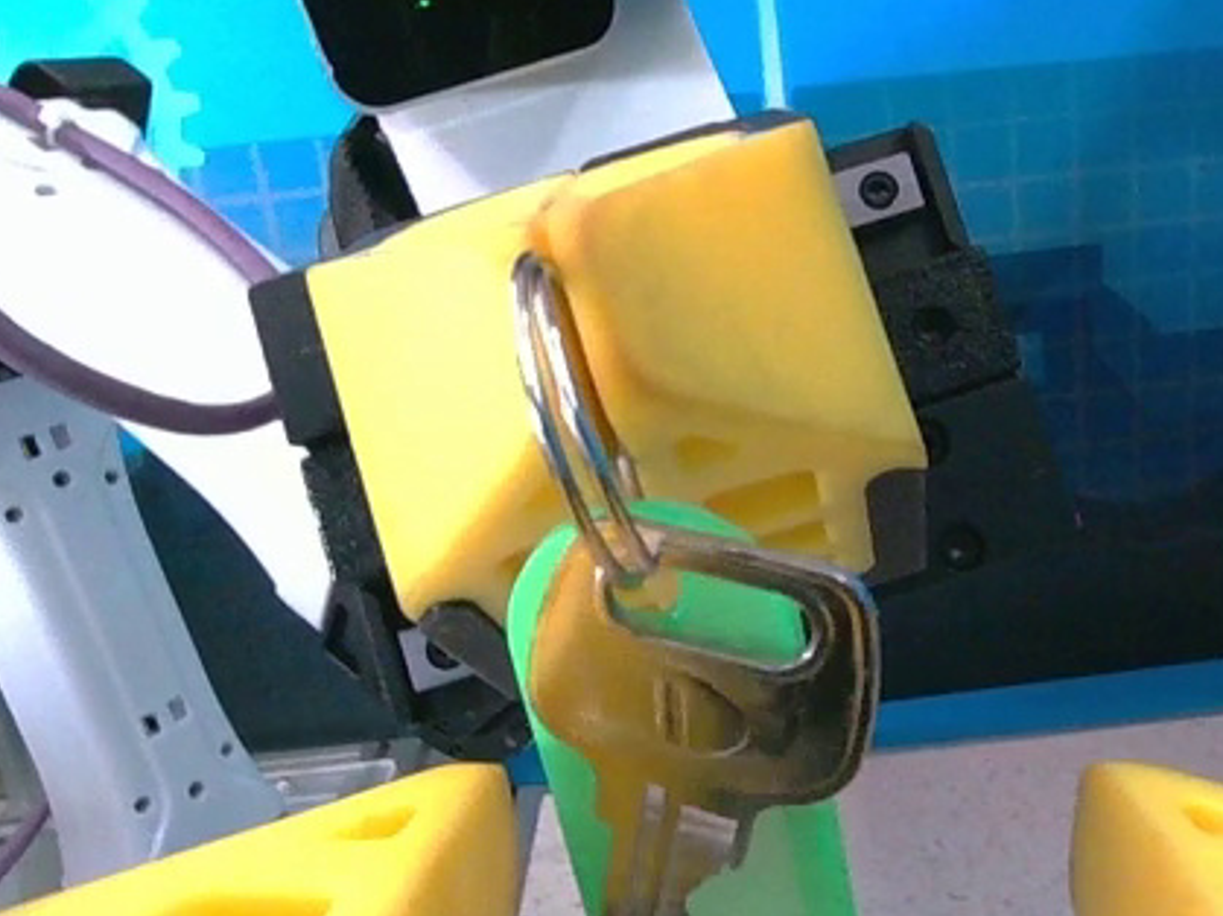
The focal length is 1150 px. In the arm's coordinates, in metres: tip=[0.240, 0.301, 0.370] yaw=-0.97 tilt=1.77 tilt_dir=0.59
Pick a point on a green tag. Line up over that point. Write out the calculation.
Green tag: pixel (786, 911)
Spot straight below the gripper: (791, 821)
Error right in the picture ≈ -0.001 m
Error up in the picture ≈ -0.004 m
Picture right, in the arm's axes = (cos(yaw), sin(yaw)) = (cos(-0.97), sin(-0.97)) = (0.565, -0.825)
Picture up, in the arm's axes = (-sin(yaw), cos(yaw)) = (0.825, 0.565)
Move = error right × picture right + error up × picture up = -0.001 × (0.565, -0.825) + (-0.004) × (0.825, 0.565) = (-0.004, -0.001) m
Goal = tip + move = (0.240, 0.301) + (-0.004, -0.001) = (0.236, 0.300) m
Length of the move = √((-0.004)² + (-0.001)²) = 0.004 m
Lined up to begin with (within 0.02 m)? 0.004 < 0.02, so yes
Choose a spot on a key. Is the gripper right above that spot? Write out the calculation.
Key: pixel (699, 692)
Spot straight below the gripper: (791, 821)
Error right in the picture ≈ -0.005 m
Error up in the picture ≈ -0.010 m, ignoring height (the point only appears above the landing spot because of the viewpoint)
Picture right, in the arm's axes = (cos(yaw), sin(yaw)) = (cos(-0.97), sin(-0.97)) = (0.565, -0.825)
Picture up, in the arm's axes = (-sin(yaw), cos(yaw)) = (0.825, 0.565)
Move = error right × picture right + error up × picture up = -0.005 × (0.565, -0.825) + (-0.010) × (0.825, 0.565) = (-0.011, -0.002) m
Goal = tip + move = (0.240, 0.301) + (-0.011, -0.002) = (0.229, 0.299) m
Length of the move = √((-0.011)² + (-0.002)²) = 0.011 m
Lined up (within 0.02 m)? 0.011 < 0.02, so yes
